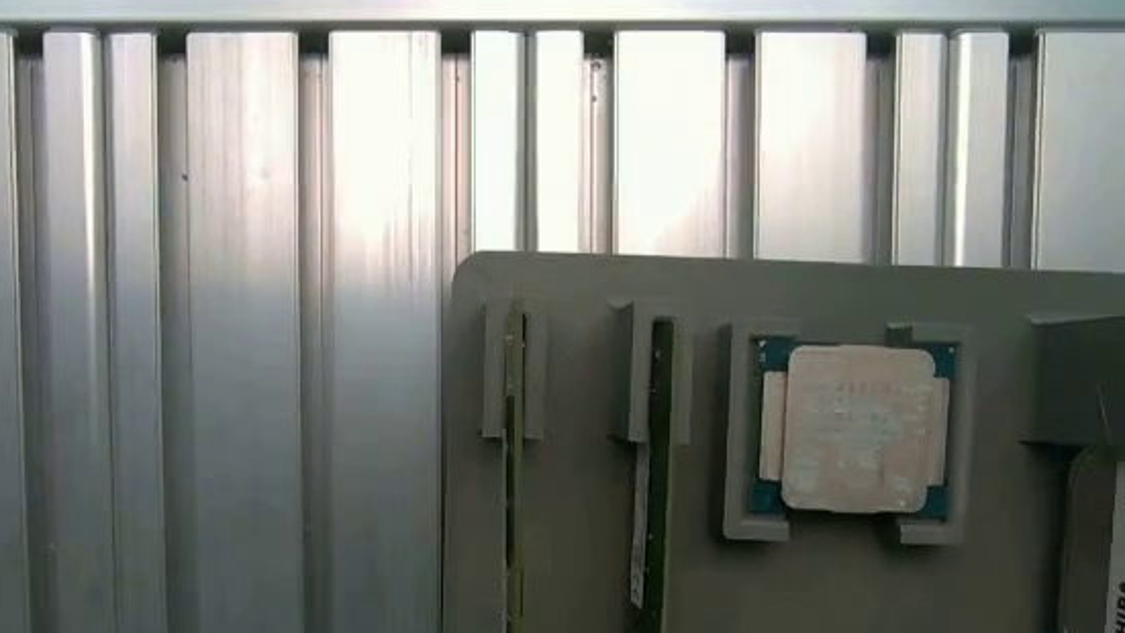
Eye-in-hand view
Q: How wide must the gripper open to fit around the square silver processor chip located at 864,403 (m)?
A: approximately 0.042 m
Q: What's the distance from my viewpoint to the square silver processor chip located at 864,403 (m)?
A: approximately 0.206 m
